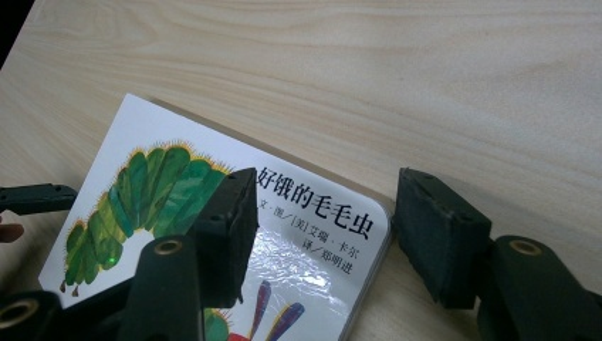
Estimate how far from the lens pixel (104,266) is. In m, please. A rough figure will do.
0.16 m
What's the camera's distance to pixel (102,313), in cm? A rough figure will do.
6 cm
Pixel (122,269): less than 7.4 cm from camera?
Nope
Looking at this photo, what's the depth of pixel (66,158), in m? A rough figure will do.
0.24 m
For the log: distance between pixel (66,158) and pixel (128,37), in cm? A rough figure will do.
11 cm
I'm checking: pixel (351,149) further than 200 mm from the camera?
Nope
